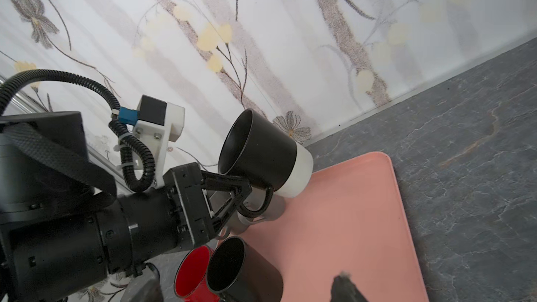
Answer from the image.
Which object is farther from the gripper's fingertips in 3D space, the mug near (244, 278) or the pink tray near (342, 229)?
pink tray
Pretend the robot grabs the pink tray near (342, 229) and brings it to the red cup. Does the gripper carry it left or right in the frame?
left
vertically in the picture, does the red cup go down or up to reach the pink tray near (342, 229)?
up
